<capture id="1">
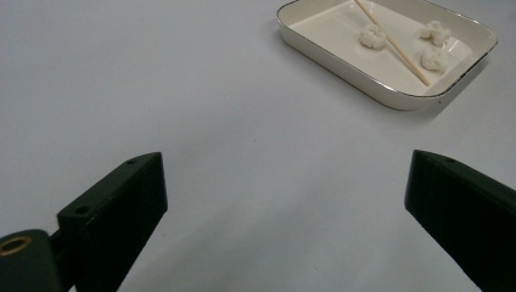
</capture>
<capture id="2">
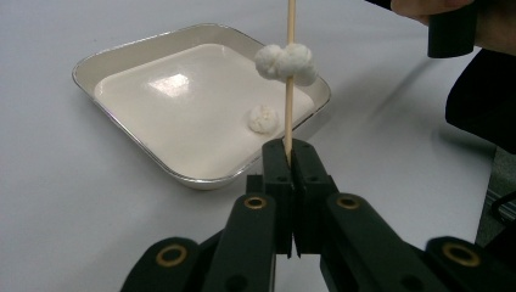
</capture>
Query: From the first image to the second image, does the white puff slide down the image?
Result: yes
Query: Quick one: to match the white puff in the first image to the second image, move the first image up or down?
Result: down
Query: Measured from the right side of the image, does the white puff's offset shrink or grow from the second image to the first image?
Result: shrink
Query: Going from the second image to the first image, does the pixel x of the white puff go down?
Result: no
